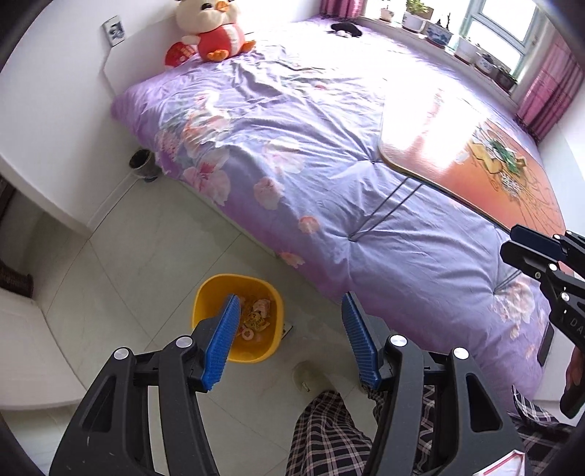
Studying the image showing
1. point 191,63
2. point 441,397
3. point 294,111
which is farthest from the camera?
point 191,63

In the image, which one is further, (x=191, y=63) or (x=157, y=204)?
(x=157, y=204)

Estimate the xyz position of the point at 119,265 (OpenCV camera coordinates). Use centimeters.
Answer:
(-90.5, 12.5, 91.6)

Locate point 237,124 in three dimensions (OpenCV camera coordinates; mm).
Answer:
(-156, -336, 571)

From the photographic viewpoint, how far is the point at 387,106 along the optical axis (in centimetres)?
28.0

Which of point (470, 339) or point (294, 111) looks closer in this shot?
point (470, 339)

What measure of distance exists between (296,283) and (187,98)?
831 mm

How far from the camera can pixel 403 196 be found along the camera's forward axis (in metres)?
0.511

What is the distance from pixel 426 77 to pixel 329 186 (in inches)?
47.33

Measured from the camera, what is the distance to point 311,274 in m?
0.523

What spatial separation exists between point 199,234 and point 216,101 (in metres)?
0.597

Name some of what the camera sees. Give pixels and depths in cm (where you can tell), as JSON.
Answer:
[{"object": "purple flowered bed", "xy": [292, 146], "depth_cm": 54.7}, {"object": "yellow bin", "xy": [275, 310]}, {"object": "small dark bin", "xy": [140, 161], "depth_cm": 101.5}, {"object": "plush chick", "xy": [212, 33]}]

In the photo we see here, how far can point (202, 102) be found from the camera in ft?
1.970

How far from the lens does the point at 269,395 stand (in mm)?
737

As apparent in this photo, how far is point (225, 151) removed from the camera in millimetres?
532

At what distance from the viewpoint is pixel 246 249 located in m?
0.963

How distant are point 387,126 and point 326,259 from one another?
29.1cm

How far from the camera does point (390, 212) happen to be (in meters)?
0.485
